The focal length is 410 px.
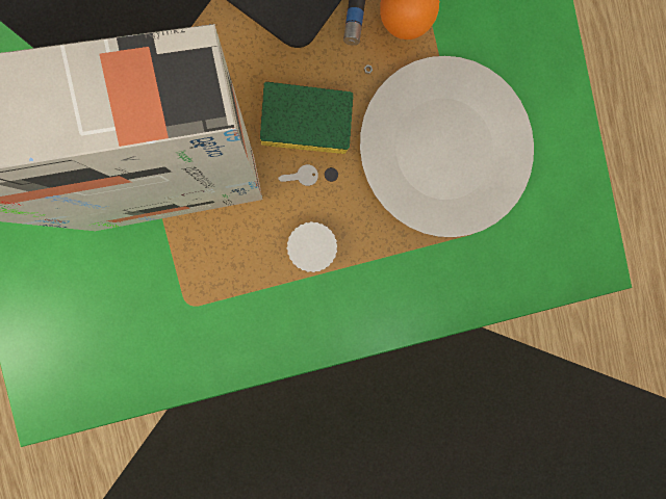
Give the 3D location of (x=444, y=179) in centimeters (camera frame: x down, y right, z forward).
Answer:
(-9.2, 14.7, 54.6)

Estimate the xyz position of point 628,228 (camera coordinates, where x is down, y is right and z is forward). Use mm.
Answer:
(-83, 1145, 1609)

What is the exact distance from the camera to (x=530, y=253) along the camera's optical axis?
565mm

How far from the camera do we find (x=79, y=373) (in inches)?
19.46

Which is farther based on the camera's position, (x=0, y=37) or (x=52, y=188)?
(x=0, y=37)

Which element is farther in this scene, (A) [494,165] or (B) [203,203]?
(A) [494,165]

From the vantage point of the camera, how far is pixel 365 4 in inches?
21.14

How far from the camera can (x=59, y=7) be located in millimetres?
259

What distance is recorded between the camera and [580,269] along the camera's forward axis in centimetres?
57.4

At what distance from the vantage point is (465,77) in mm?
540

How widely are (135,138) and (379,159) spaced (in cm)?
35.9

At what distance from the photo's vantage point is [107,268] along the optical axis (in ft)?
1.635

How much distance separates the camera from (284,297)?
524mm

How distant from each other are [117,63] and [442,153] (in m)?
0.422

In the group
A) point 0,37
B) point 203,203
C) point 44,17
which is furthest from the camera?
point 0,37

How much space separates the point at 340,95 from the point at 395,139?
92mm

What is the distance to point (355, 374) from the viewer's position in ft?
3.169

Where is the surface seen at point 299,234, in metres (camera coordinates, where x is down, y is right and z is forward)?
(-0.018, -0.041, 0.502)

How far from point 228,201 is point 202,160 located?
208mm

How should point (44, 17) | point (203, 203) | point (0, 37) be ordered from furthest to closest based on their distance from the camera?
1. point (0, 37)
2. point (203, 203)
3. point (44, 17)

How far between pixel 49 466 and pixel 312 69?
1538 millimetres

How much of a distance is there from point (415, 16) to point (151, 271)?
17.24 inches

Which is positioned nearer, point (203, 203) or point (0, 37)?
point (203, 203)
